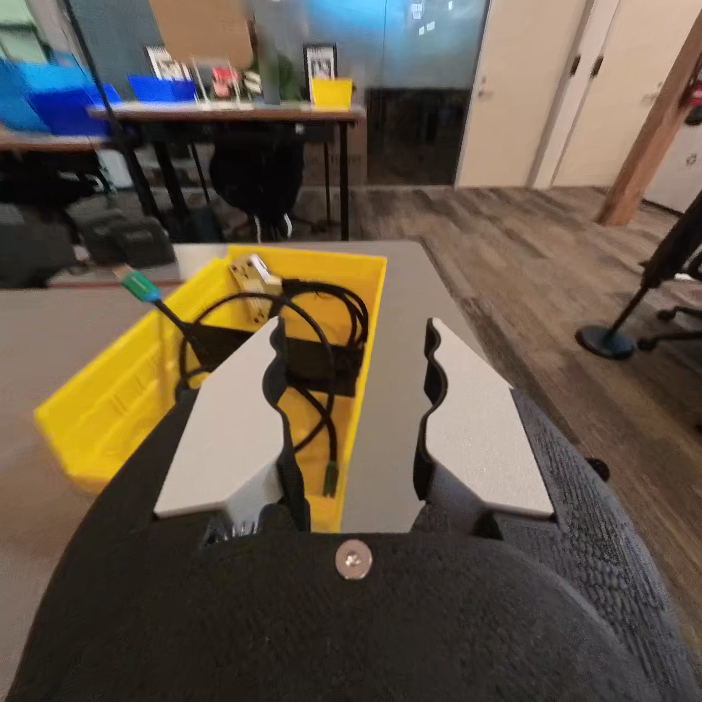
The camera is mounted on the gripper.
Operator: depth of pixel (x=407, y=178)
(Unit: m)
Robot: Around 3.65 metres.
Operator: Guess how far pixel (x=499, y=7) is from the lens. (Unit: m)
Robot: The depth is 2.71 metres.
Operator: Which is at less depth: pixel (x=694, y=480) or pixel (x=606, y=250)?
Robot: Pixel (x=694, y=480) is the nearer one.
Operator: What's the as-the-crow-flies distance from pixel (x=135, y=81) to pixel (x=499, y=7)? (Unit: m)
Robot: ~3.24 metres
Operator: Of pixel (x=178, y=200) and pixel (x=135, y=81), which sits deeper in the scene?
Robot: Pixel (x=178, y=200) sits farther back.
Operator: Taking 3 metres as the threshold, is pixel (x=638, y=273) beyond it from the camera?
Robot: nope
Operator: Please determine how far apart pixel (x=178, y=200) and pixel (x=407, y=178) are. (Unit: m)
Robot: ~2.73 metres
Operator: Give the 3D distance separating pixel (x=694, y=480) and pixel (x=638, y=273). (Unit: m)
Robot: Approximately 1.69 metres.
